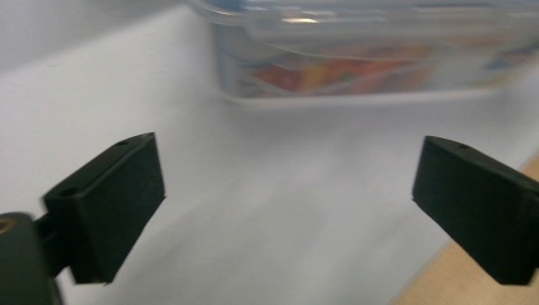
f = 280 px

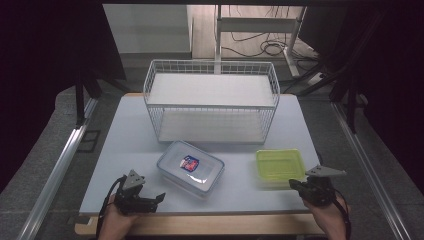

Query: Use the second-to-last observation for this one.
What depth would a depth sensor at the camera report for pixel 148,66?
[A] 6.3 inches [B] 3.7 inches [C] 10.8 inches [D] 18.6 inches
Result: [A]
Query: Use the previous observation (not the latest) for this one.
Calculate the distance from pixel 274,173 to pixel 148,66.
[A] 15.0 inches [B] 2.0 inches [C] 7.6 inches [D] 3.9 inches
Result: [D]
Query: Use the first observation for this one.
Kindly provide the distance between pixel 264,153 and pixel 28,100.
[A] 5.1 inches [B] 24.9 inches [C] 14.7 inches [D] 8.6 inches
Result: [A]
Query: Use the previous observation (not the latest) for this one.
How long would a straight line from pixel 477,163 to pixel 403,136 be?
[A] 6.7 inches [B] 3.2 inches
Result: [B]
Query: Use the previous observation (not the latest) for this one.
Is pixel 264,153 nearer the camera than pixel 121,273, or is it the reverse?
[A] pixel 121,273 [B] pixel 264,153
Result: [A]
